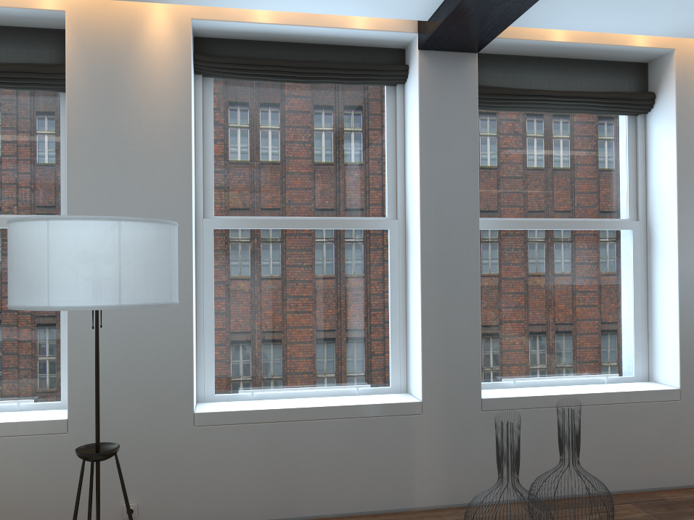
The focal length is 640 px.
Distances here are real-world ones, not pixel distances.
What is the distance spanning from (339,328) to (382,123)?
1421mm

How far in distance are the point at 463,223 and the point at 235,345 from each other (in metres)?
1.66

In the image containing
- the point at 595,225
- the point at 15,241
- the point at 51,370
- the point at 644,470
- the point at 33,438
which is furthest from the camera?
the point at 595,225

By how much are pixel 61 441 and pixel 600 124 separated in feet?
13.6

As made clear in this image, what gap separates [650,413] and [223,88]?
11.7ft

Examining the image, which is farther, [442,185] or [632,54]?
[632,54]

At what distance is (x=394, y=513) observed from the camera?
397 cm

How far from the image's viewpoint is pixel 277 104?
14.0 feet

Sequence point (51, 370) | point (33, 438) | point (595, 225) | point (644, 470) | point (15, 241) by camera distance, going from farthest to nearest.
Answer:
point (595, 225)
point (644, 470)
point (51, 370)
point (33, 438)
point (15, 241)

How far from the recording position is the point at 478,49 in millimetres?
4080

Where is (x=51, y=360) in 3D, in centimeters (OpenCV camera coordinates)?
(-181, 62, 394)

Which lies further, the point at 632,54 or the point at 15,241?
the point at 632,54

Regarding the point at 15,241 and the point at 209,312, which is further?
the point at 209,312

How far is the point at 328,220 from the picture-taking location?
14.0ft

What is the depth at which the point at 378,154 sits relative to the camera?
4.39 m

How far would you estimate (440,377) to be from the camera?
4059mm

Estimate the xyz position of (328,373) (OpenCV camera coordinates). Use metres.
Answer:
(-0.12, 0.75, 4.26)

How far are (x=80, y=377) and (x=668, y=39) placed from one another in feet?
14.3

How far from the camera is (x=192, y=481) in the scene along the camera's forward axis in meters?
3.76

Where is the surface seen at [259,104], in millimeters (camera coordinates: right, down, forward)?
(-576, -1028, 4246)

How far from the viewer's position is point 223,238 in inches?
163

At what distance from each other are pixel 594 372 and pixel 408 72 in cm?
249

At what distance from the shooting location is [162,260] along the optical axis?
2721 mm
